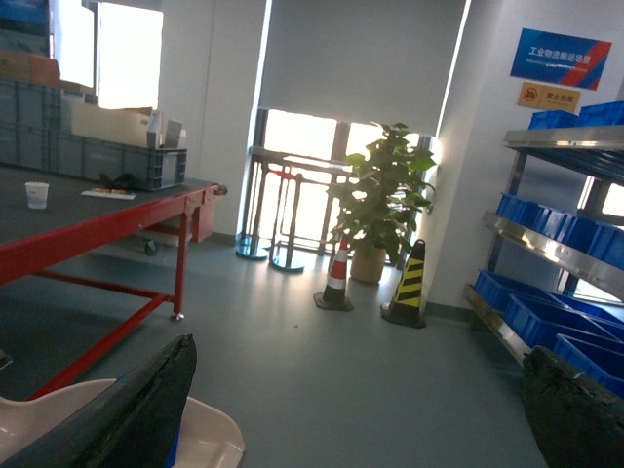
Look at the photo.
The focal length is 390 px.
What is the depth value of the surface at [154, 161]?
Approximately 2153 millimeters.
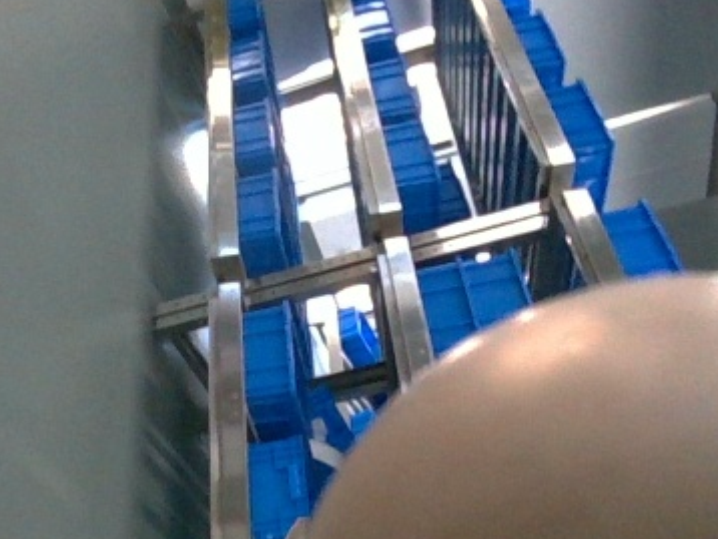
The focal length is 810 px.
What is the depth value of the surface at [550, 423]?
Approximately 68 millimeters.
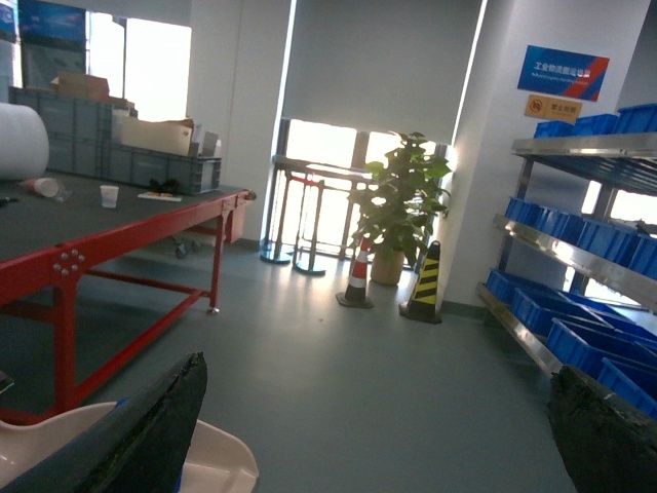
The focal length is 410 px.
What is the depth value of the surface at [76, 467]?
Approximately 64 millimeters.
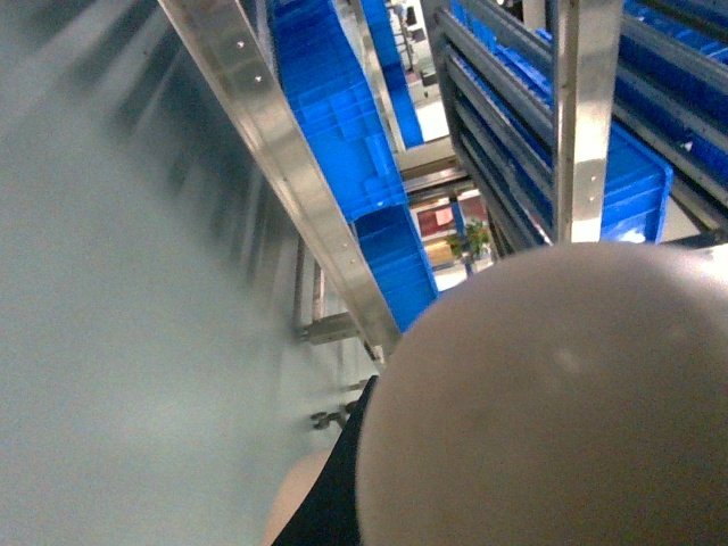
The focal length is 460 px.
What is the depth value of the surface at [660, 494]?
Approximately 62 millimeters.
